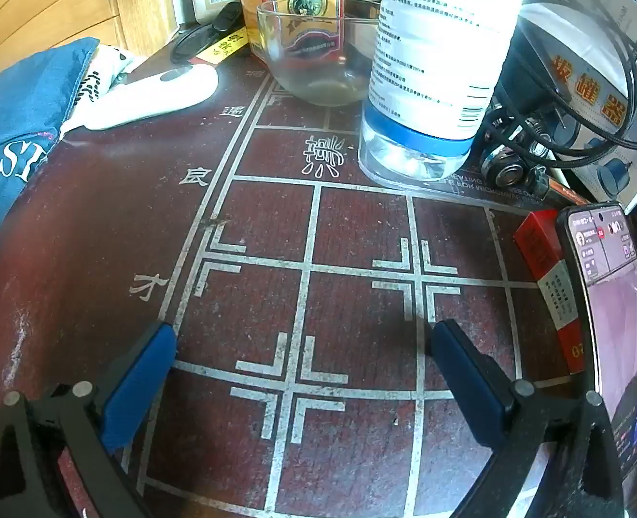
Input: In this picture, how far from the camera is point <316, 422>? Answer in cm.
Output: 11.8
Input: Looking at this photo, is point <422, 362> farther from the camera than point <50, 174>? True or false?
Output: False
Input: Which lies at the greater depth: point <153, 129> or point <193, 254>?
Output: point <153, 129>
